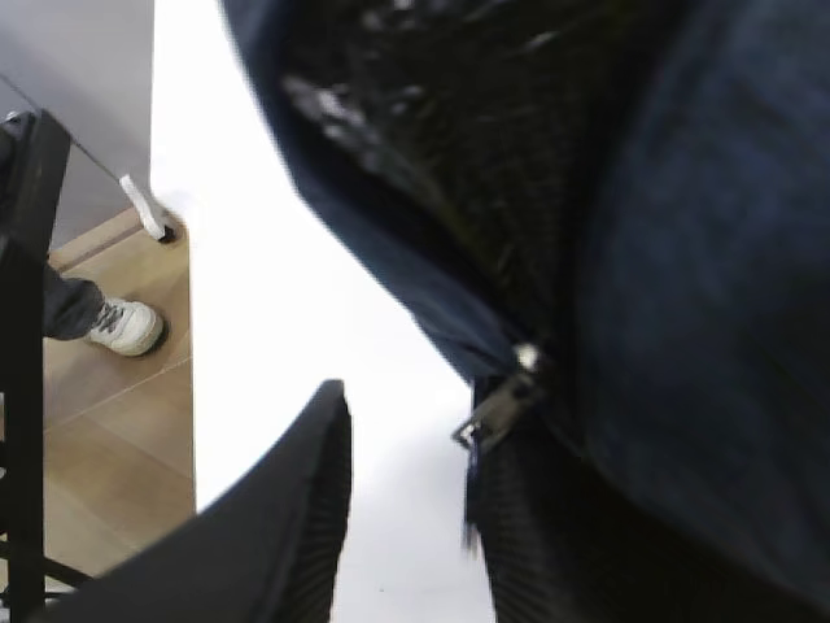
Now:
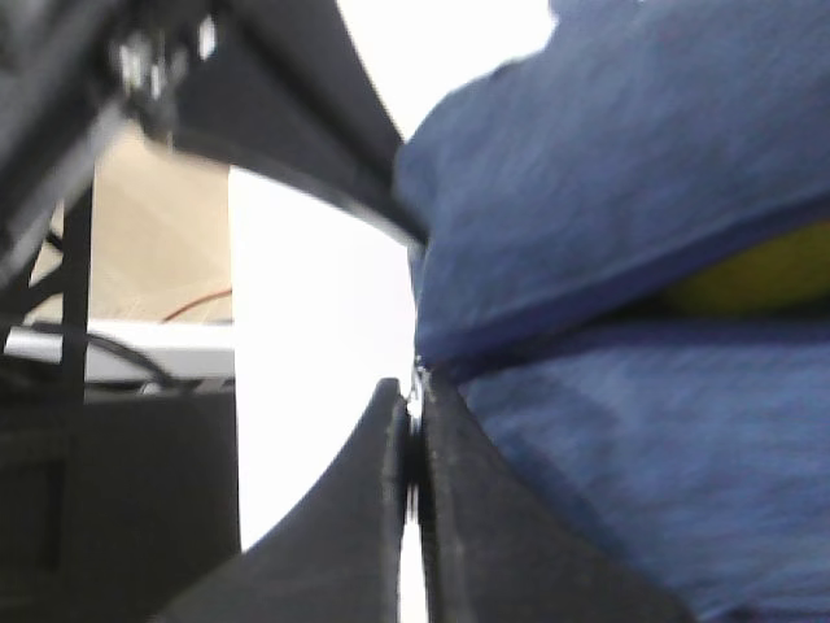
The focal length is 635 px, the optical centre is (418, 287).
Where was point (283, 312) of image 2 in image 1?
[269, 439]
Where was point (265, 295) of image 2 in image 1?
[243, 423]
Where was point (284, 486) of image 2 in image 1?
out of view
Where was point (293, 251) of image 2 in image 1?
[279, 356]
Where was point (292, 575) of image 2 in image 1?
on the gripper
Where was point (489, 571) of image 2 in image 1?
on the gripper
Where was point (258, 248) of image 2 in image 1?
[234, 365]
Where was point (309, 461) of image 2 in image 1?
out of view
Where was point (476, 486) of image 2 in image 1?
on the gripper
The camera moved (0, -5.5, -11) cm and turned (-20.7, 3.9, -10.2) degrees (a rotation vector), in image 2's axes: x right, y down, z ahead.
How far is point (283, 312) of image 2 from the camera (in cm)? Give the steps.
Match in image 1: (269, 439)
Lens distortion: small
Corrected for the turn = (269, 439) rotated by (20.7, -3.9, 10.2) degrees = (220, 175)
Shift in y = 175 - 312 = -137 px
Pixels from centre = 175 - 287 = -112 px
Depth = (focal length * move down - pixels from centre * move ahead) / shift = (635 * (-5.5) - (-112) * (-11)) / (-137) = (-3492.5 - 1232) / (-137) = -4724.5 / (-137) = 34.5 cm
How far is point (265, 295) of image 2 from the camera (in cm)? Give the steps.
Match in image 1: (243, 423)
Lens distortion: small
Corrected for the turn = (243, 423) rotated by (20.7, -3.9, 10.2) degrees = (195, 154)
Shift in y = 154 - 295 = -141 px
Pixels from centre = 154 - 287 = -133 px
Depth = (focal length * move down - pixels from centre * move ahead) / shift = (635 * (-5.5) - (-133) * (-11)) / (-141) = (-3492.5 - 1463) / (-141) = -4955.5 / (-141) = 35.1 cm
